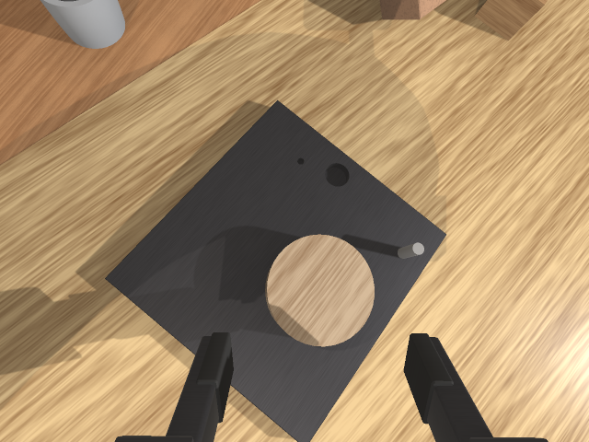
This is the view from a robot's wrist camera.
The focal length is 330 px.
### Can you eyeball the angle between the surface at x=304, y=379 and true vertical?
about 90°

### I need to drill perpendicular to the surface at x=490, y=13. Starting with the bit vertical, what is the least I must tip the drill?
about 90°

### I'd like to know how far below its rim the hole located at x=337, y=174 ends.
about 0.7 centimeters

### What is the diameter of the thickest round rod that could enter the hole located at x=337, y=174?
about 1.5 centimeters

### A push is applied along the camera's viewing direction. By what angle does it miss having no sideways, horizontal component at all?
about 15°

